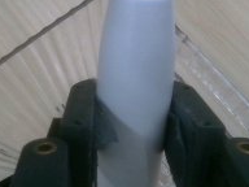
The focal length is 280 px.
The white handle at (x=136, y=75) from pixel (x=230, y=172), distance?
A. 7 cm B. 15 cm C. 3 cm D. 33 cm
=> C
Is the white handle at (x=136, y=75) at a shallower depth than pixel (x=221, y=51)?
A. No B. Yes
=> B
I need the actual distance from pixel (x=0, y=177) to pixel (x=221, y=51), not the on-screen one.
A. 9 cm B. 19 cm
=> B
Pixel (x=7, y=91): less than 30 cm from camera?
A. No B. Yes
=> B
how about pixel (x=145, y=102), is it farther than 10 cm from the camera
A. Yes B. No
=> B
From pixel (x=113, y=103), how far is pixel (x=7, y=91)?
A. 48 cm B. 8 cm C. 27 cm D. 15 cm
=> D
